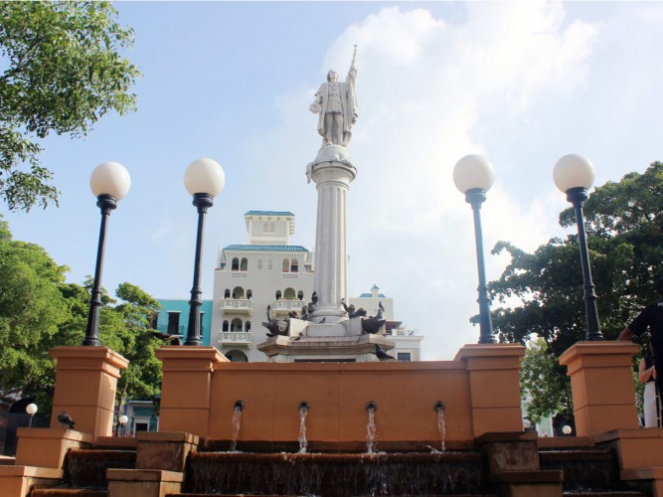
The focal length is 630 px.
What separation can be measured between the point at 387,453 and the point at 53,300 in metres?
27.9

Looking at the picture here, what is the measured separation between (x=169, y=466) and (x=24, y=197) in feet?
26.7

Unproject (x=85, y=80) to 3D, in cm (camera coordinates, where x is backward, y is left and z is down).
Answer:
(-1266, 489, -336)

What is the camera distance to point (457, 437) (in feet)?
31.0

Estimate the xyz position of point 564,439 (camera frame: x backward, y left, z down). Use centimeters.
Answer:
(-906, -332, 273)

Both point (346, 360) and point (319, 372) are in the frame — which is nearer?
point (319, 372)

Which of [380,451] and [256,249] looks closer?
[380,451]

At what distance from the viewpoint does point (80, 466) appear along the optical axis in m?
8.64

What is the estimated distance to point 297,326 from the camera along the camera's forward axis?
1537 centimetres

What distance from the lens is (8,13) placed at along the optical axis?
11431 millimetres

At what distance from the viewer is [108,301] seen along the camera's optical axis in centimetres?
4356

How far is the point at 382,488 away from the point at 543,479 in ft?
6.30

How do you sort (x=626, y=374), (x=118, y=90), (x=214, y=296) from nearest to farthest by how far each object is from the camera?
(x=626, y=374)
(x=118, y=90)
(x=214, y=296)

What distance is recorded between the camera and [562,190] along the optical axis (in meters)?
11.0

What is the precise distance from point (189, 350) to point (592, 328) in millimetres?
6209

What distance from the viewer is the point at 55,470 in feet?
27.5

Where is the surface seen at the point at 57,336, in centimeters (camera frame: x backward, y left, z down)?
(-3393, 1465, 470)

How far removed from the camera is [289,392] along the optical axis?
978 cm

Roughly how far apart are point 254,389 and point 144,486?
9.76 feet

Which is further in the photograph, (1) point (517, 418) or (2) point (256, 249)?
(2) point (256, 249)

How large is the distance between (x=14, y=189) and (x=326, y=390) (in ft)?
27.0

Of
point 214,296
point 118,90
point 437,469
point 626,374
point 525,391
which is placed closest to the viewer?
point 437,469

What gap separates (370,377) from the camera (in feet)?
32.1
